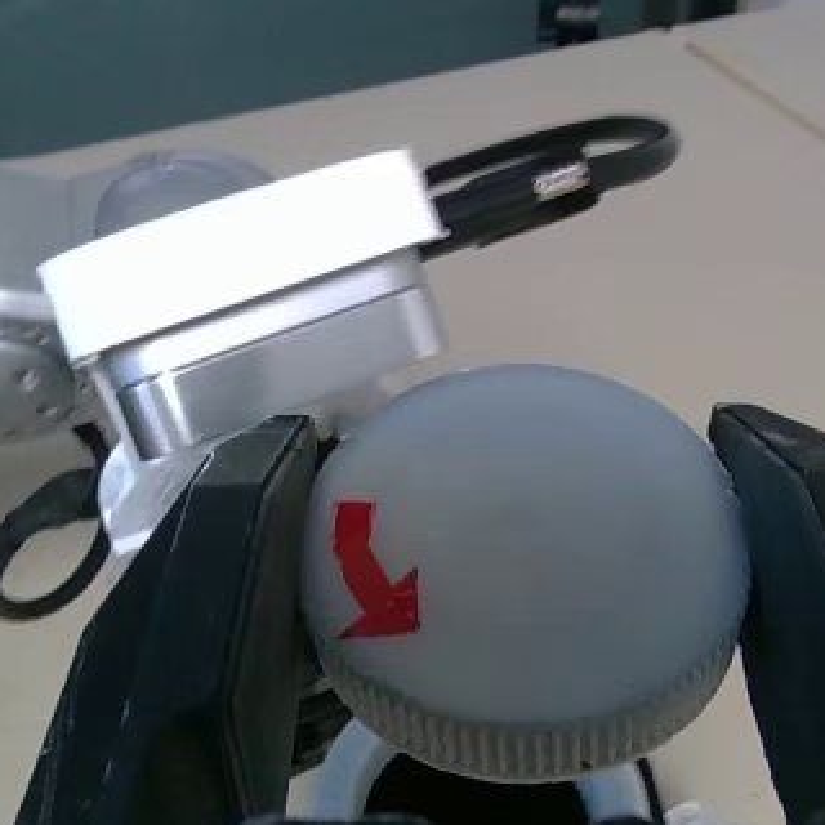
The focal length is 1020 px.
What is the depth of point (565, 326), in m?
0.56
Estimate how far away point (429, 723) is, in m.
0.10
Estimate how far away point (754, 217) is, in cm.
63.9
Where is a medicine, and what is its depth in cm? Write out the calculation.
Pixel: (527, 581)
Endpoints: (302, 572), (748, 572)
Apparent span = 748 - 302 = 446 px
Actual span ≈ 4.7 cm
Depth = focal length · actual span / apparent span = 1020 · 4.7 / 446 = 10.7 cm
